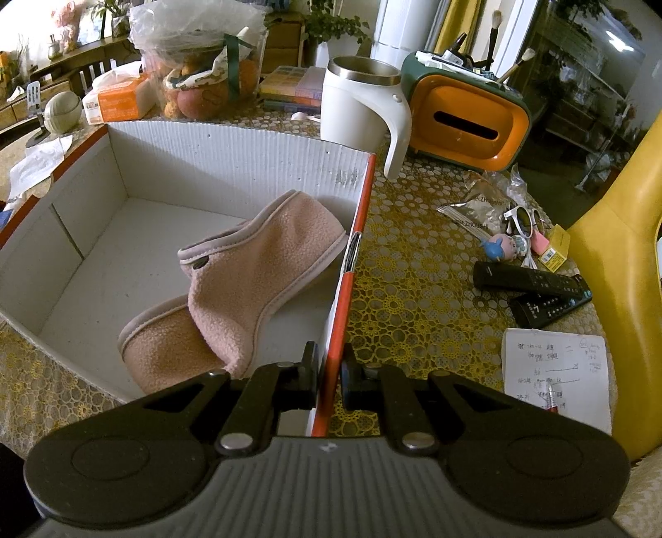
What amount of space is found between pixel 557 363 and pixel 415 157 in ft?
1.15

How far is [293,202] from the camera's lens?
0.23 meters

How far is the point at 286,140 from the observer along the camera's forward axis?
0.23m

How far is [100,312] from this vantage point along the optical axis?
227 millimetres

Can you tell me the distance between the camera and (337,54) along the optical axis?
1338 mm

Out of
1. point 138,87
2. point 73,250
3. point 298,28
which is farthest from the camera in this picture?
point 298,28

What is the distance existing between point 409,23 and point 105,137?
5.090ft

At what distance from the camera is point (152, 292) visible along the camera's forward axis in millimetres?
246

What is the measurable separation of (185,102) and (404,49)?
138.8 cm

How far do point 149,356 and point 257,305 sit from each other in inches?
3.12

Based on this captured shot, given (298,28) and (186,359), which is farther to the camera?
(298,28)

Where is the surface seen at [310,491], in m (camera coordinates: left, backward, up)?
(0.003, -0.042, -0.036)

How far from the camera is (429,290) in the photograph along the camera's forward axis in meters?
0.30

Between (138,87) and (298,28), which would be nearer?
(138,87)

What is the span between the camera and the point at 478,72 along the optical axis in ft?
1.08

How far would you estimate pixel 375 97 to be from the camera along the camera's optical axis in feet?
0.98

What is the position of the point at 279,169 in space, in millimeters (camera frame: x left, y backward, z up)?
(42, -253, 92)

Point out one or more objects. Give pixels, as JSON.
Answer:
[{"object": "open cardboard box", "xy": [347, 265]}]
